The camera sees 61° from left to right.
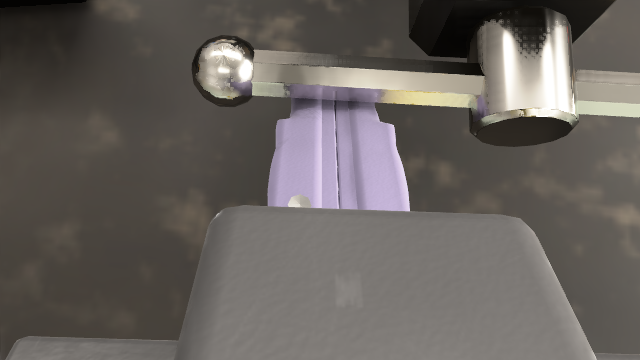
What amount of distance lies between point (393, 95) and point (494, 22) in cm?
3.1

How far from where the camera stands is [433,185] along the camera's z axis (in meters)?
0.224

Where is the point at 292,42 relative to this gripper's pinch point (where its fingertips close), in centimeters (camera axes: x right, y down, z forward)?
(-1.6, -3.2, 7.2)

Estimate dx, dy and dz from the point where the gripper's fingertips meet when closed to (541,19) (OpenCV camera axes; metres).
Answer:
(0.050, -0.010, -0.036)

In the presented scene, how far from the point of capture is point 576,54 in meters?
0.242

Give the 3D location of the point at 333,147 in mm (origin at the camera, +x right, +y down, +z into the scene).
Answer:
(3, -7, 121)

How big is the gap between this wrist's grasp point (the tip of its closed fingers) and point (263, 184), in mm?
69

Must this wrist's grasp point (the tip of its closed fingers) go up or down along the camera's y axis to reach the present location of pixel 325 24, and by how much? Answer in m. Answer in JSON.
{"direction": "up", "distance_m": 0.040}

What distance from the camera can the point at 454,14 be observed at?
0.456 feet

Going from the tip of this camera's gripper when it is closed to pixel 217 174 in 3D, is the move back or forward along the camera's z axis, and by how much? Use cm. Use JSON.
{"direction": "forward", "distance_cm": 5.6}

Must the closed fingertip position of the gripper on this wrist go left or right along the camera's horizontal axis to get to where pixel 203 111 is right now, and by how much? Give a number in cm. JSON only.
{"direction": "left", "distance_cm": 5.3}

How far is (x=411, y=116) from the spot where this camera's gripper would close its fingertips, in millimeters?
75

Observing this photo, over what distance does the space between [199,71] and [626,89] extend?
0.346 ft

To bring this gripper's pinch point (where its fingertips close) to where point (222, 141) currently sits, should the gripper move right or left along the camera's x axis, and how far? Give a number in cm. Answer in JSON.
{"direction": "left", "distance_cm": 4.4}

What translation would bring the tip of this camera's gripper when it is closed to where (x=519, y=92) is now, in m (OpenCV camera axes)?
(0.043, 0.009, -0.040)

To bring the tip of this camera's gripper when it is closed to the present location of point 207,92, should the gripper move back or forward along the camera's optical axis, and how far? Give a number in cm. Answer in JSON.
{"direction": "back", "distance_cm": 3.6}

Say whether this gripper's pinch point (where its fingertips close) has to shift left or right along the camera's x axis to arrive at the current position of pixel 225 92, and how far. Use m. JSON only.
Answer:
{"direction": "left", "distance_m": 0.026}

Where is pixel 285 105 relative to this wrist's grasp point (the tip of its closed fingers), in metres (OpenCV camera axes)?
(-0.018, -0.003, 0.065)

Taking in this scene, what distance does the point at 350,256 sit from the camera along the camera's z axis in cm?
4.6
